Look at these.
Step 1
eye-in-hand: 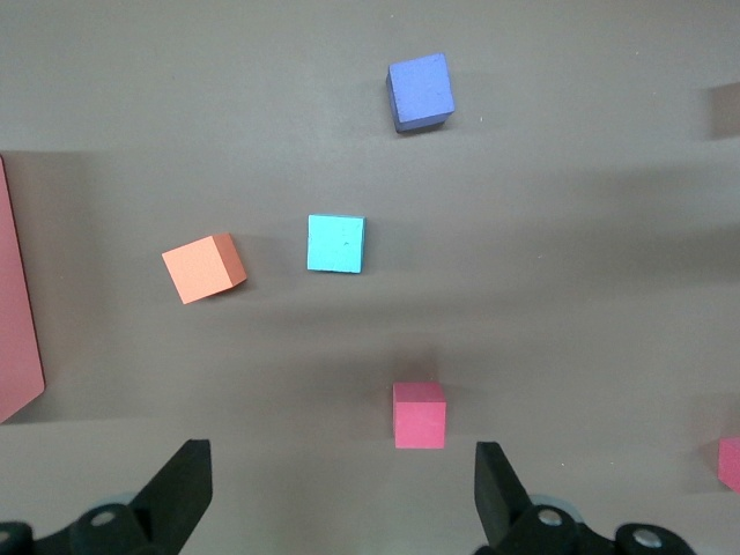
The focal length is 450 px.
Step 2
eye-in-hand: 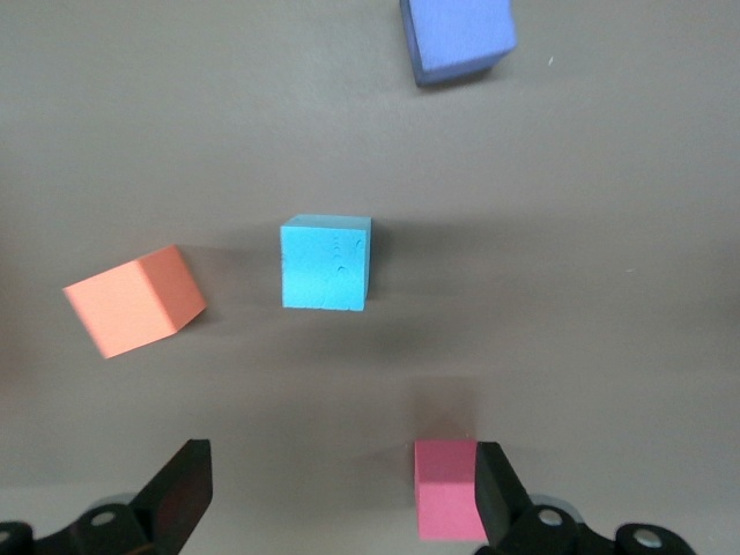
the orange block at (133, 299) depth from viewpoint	31.9 centimetres
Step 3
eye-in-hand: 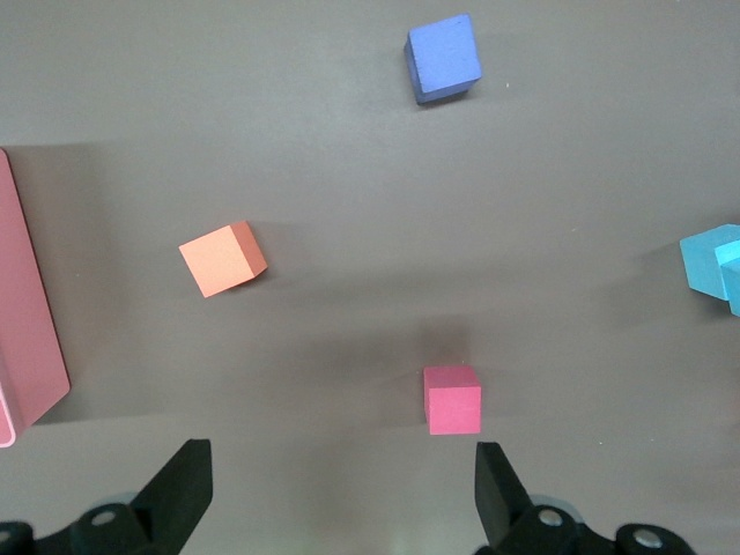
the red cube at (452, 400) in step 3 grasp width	6.3 centimetres
